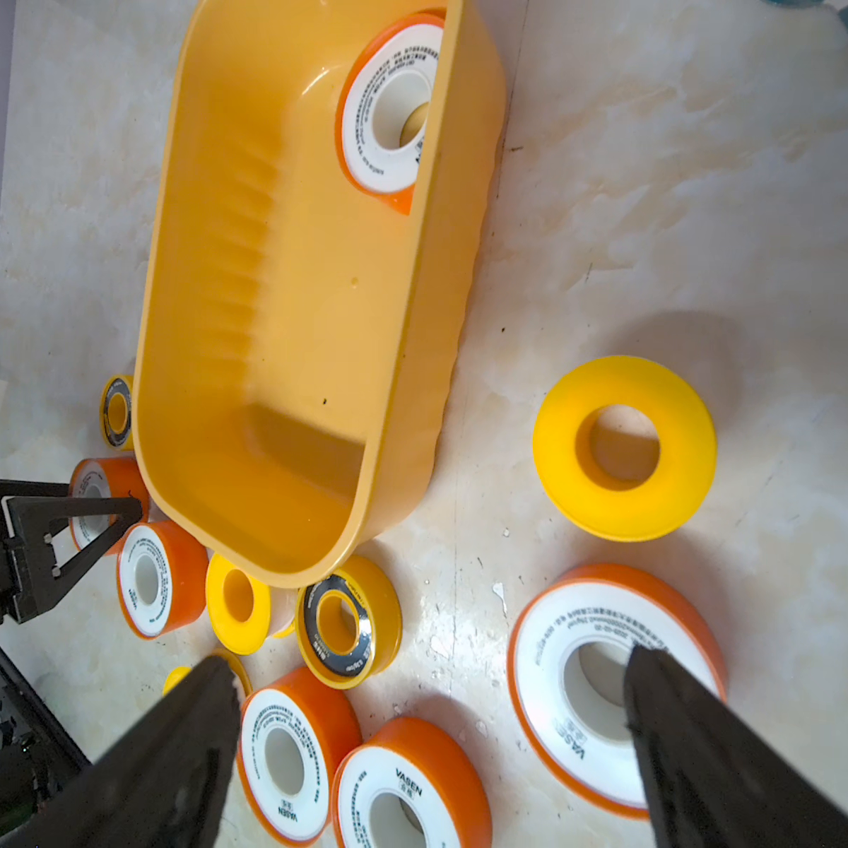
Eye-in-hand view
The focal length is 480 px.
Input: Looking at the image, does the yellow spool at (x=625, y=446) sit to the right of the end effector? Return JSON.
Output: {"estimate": true}
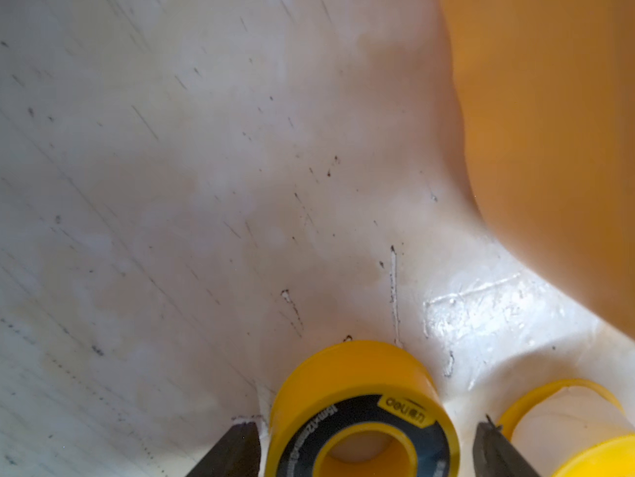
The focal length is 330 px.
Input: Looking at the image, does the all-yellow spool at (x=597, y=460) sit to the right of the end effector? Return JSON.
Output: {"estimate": true}
